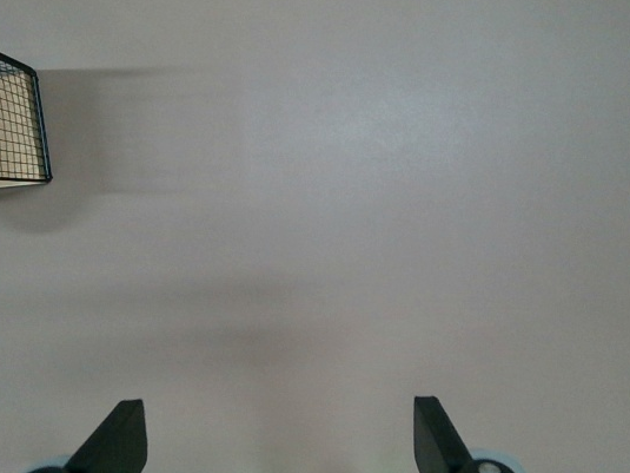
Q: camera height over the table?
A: 65.6 centimetres
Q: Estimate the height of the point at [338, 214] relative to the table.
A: 0.0 centimetres
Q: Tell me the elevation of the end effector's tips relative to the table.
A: 49.9 centimetres
